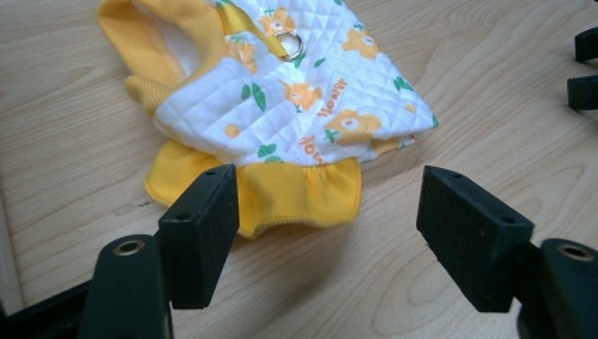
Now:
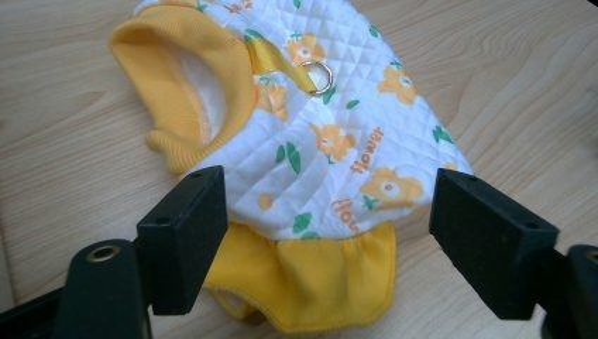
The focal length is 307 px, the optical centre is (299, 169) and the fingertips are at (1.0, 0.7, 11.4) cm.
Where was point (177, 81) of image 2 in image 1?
[158, 51]
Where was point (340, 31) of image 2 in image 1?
[308, 3]
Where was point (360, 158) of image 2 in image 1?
[325, 106]
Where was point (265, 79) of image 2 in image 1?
[235, 38]
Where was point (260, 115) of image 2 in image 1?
[227, 61]
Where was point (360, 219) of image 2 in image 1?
[323, 152]
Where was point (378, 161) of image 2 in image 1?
[341, 105]
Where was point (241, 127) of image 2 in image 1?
[210, 69]
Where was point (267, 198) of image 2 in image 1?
[234, 128]
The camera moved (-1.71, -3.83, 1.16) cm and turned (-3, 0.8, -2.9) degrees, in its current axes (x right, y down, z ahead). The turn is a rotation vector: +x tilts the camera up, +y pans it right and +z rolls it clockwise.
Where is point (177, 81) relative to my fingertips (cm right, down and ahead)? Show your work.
In image 1: (158, 51)
Lens distortion: small
Corrected for the turn = (158, 51) rotated by (3, -0.8, 2.9) degrees = (156, 24)
Shift in y = 24 − 81 = -57 px
Pixels from centre = 24 − 169 = -145 px
Depth = (focal length × move down − pixels from centre × move ahead) / shift = (307 × (-3.83) − (-145) × 1.16) / (-57) = (-1175.81 − (-168.2)) / (-57) = -1007.61 / (-57) = 17.7 cm
Right of the camera = (x − centre x) × depth / focal length = (177 − 299) × 17.7 / 307 = -7.0 cm
Down from the camera = (y − centre y) × depth / focal length = (81 − 169) × 17.7 / 307 = -5.1 cm
From the fingertips = (right, down, depth) − fingertips = (-7.0, -5.1, 17.7) − (1.0, 0.7, 11.4) = (-8.0, -5.8, 6.3) cm
Would the fingertips close on that exact spot? no
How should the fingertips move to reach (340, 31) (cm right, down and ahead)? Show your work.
In image 1: (308, 3)
Lens distortion: small
Corrected for the turn = (308, 3) rotated by (3, -0.8, 2.9) degrees = (313, -18)
Shift in y = -18 − 31 = -49 px
Pixels from centre = -18 − 169 = -187 px
Depth = (focal length × move down − pixels from centre × move ahead) / shift = (307 × (-3.83) − (-187) × 1.16) / (-49) = (-1175.81 − (-216.92)) / (-49) = -958.89 / (-49) = 19.6 cm
Right of the camera = (x − centre x) × depth / focal length = (340 − 299) × 19.6 / 307 = 2.6 cm
Down from the camera = (y − centre y) × depth / focal length = (31 − 169) × 19.6 / 307 = -8.8 cm
From the fingertips = (right, down, depth) − fingertips = (2.6, -8.8, 19.6) − (1.0, 0.7, 11.4) = (1.6, -9.5, 8.2) cm
Would the fingertips close on that exact spot? no
